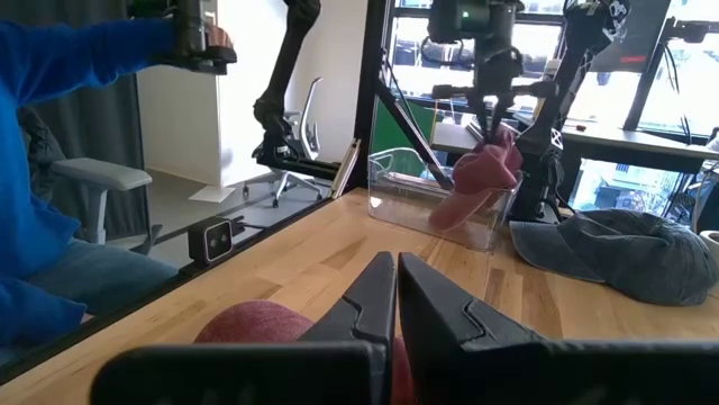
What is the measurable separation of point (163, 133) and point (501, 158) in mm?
3303

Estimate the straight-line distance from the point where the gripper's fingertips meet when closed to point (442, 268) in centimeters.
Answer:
41.4

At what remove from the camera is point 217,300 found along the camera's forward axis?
1.258ft

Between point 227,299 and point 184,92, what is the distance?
2982 mm

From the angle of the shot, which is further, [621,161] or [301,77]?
[301,77]

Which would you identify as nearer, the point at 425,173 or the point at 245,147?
the point at 425,173

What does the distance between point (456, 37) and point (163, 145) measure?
3317 millimetres

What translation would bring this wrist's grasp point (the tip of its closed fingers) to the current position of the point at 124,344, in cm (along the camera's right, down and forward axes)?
(-21.9, 10.4, 20.3)

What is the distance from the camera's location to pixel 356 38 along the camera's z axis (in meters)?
3.049

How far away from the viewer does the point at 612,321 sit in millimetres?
428

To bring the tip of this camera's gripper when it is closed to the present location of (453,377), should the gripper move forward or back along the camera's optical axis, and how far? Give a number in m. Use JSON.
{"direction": "back", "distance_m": 0.048}

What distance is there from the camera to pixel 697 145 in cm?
139.4

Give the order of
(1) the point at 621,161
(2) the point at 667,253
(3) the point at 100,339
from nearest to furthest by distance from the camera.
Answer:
1. (3) the point at 100,339
2. (2) the point at 667,253
3. (1) the point at 621,161

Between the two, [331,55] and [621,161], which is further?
[331,55]

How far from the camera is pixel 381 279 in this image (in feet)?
0.275

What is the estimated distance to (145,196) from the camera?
2110 millimetres

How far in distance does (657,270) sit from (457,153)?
75.1 centimetres

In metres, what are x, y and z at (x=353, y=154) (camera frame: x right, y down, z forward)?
(-0.027, -0.104, 0.791)

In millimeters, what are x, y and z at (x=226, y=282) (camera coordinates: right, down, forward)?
(-159, 91, 416)

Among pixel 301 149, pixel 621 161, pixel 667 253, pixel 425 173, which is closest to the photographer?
pixel 667 253

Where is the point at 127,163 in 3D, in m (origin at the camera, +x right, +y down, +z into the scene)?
(-1.291, -0.212, 1.962)

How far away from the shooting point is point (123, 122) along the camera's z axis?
73.92 inches

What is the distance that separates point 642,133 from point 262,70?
2.658 m

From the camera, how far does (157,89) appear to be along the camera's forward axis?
9.798 ft

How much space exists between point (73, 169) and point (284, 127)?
46.8 centimetres

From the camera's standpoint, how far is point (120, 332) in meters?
0.325

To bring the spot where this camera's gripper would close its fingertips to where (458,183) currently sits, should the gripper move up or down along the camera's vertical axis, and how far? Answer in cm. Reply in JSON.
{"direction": "up", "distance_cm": 4.8}
